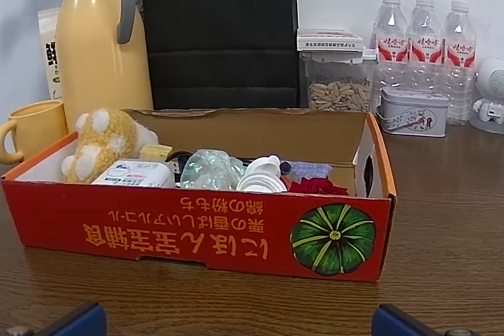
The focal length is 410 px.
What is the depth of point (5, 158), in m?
0.540
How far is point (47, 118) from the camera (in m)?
0.561
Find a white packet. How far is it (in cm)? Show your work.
Pixel: (133, 174)
Endpoints: (103, 171), (172, 175)
Size in the image = √((172 − 103)² + (175 − 171)²) = 69 px
True size ≈ 6.3 cm
Depth = focal length × true size ÷ size in the image = 410 × 6.3 ÷ 69 = 37.4 cm
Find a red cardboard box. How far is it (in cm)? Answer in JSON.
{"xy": [196, 234], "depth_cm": 29.9}
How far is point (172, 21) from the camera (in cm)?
62.2
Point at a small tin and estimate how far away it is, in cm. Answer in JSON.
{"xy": [413, 111], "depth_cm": 58.0}
